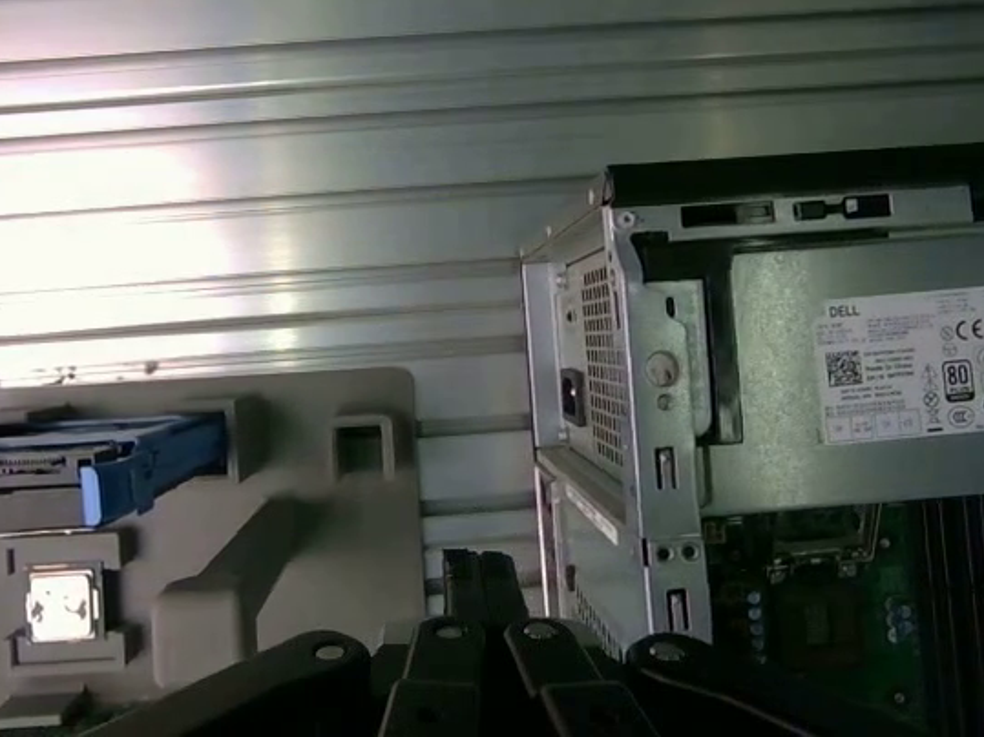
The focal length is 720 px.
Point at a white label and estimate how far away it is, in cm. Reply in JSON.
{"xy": [913, 363], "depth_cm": 21.1}
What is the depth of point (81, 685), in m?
0.345
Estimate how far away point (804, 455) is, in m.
0.209
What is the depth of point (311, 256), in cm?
36.8
